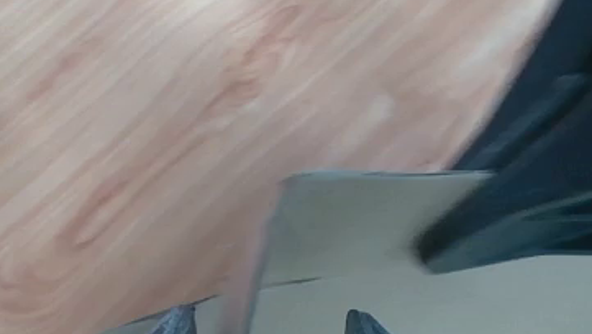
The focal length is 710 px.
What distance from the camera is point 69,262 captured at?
1.287 feet

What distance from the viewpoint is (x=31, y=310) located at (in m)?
0.381

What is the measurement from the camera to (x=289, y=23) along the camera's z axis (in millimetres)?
459

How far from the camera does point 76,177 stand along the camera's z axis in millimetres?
407

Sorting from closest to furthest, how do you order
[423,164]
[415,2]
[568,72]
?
1. [568,72]
2. [423,164]
3. [415,2]

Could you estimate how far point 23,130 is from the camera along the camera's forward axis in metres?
0.410

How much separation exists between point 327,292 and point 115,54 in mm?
292

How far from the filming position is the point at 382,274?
186 millimetres

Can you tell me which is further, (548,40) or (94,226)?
(94,226)

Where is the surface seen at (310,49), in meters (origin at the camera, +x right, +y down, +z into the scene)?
(0.009, -0.072, 0.456)

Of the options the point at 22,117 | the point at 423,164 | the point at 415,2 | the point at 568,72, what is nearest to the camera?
the point at 568,72

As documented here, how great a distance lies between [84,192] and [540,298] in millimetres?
257

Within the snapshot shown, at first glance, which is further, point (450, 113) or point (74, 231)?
point (450, 113)

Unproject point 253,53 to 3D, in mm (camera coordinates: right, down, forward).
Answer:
(-27, -70, 449)

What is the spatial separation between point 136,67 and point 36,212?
0.105 meters

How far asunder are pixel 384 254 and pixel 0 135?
30.5 cm

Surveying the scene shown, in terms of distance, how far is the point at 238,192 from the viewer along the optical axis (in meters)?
0.421

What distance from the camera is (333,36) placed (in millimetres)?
461

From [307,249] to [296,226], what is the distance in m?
0.013

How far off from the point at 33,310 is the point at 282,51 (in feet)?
0.706

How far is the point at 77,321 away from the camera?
1.258 ft

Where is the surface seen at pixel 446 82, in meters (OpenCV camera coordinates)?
(0.096, -0.053, 0.466)

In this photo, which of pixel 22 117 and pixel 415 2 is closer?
pixel 22 117
